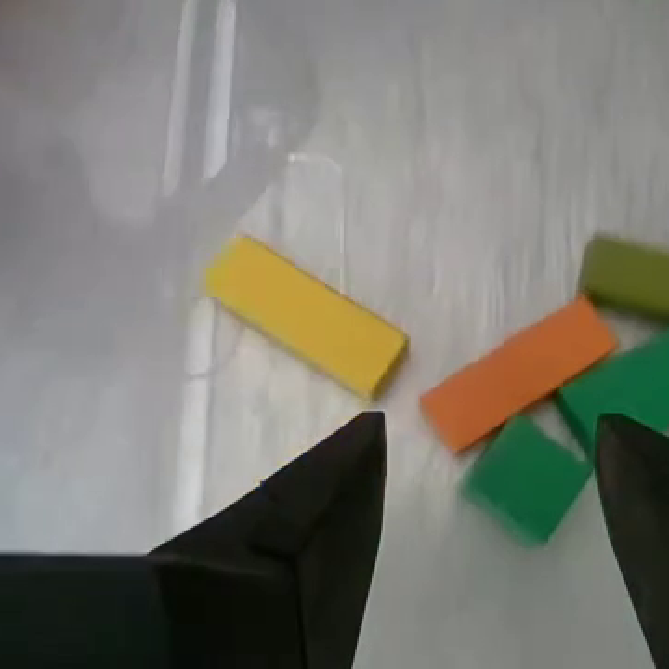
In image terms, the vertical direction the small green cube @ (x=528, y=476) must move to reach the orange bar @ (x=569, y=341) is up.
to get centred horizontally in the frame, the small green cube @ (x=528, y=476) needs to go left.
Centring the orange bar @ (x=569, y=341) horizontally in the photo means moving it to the left.
